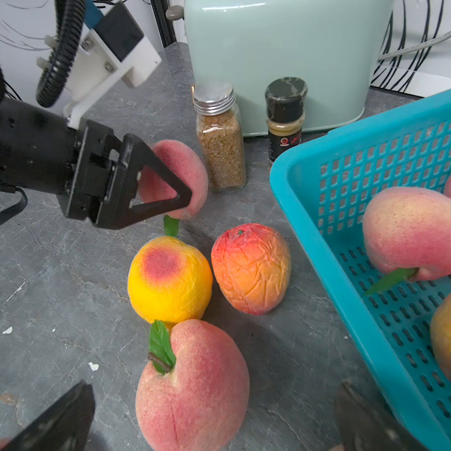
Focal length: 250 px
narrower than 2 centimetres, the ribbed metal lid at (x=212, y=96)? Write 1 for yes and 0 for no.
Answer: 0
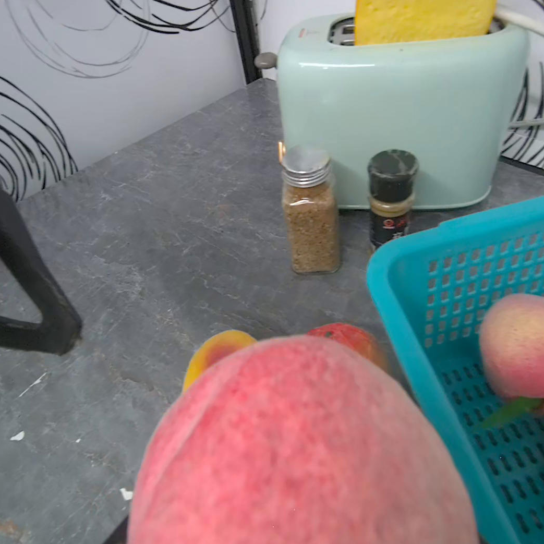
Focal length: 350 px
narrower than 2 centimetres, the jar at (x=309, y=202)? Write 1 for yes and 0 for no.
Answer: 0
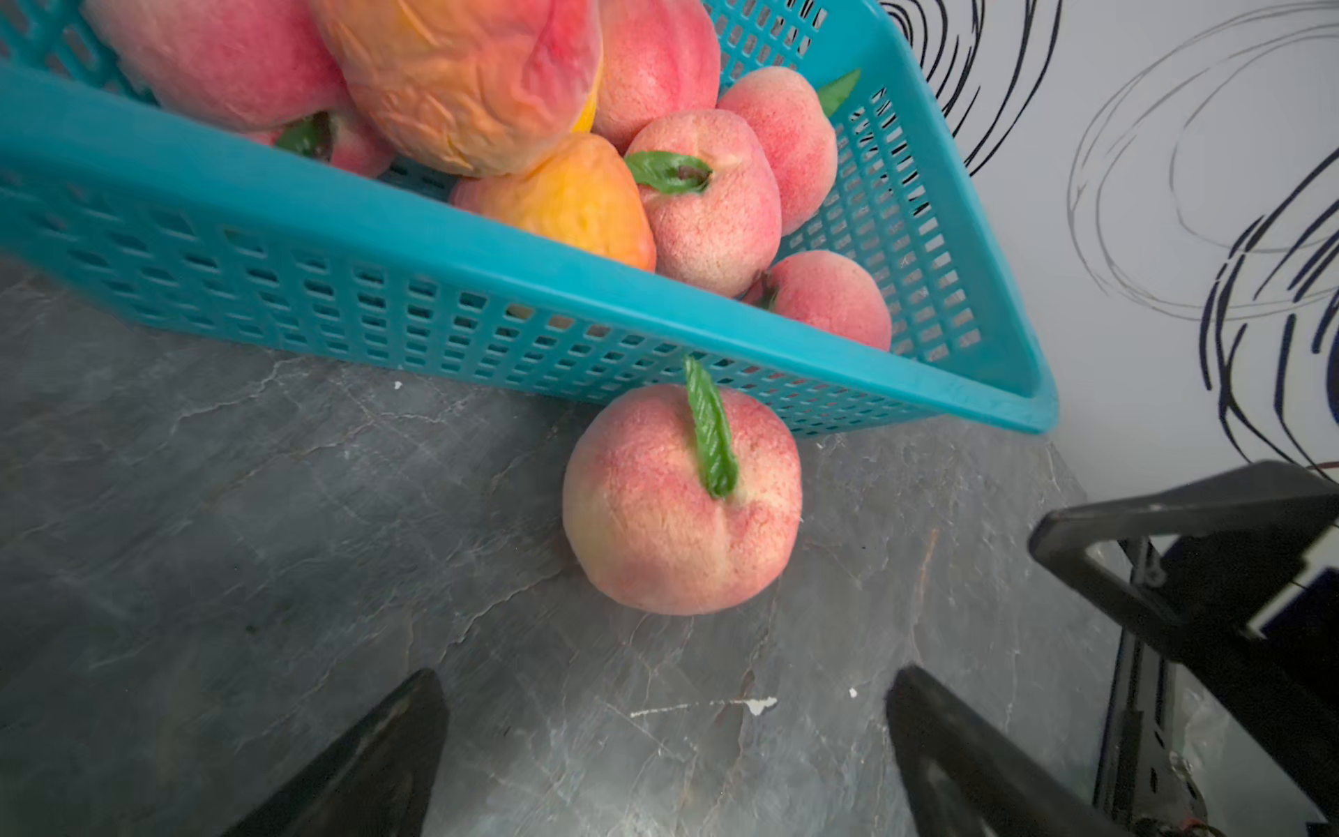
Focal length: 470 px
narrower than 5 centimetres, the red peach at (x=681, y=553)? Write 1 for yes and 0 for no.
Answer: 0
